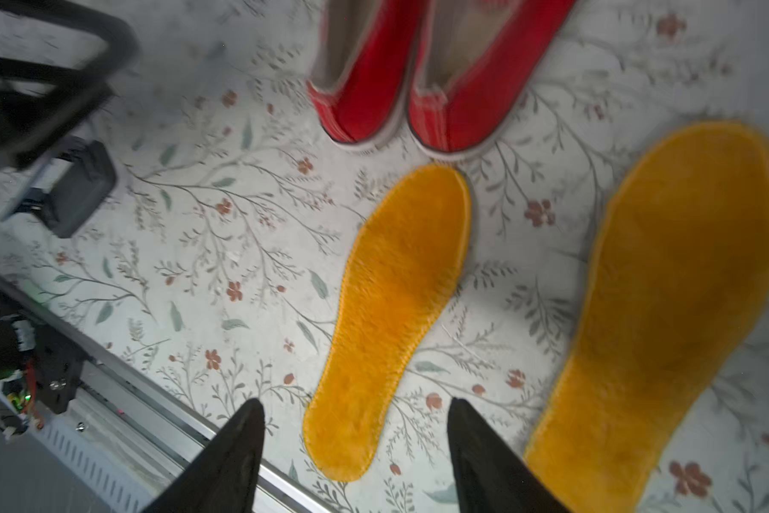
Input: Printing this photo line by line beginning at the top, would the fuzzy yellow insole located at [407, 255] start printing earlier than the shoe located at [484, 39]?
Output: no
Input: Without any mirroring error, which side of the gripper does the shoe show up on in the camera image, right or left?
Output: right
